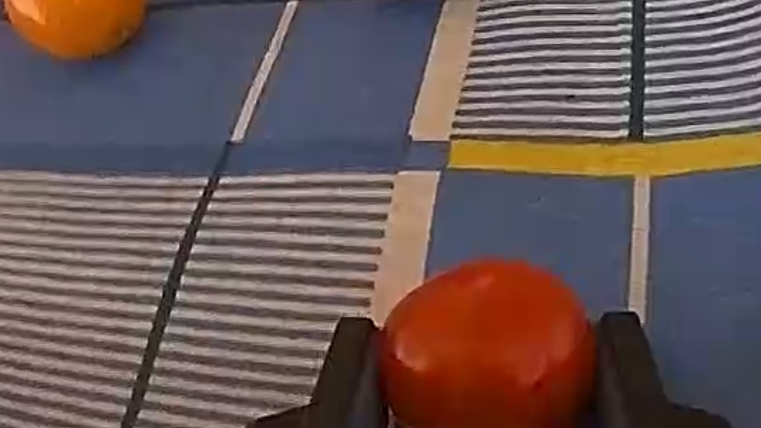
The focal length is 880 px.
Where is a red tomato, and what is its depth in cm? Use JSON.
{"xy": [491, 363], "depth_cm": 10.6}
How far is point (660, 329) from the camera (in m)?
0.125
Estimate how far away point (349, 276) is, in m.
0.144
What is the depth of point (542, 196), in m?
0.147
